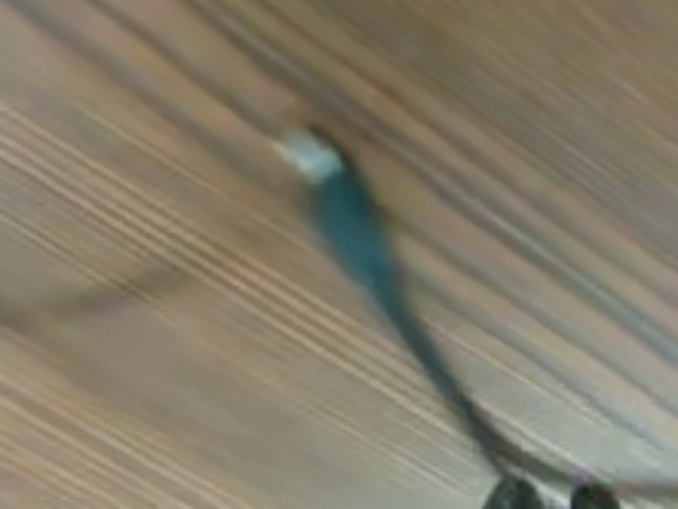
[request] At what distance from the camera does the spot at pixel (489,124) appear? (in centimeters)
[reply] around 22.0 cm
[request] Need depth of the spot at pixel (473,397) from the camera. (in centimeters)
[reply] around 23.2 cm
[request] What distance is the spot at pixel (369,179) from the camera at? (in centimeters)
[reply] around 22.5 cm
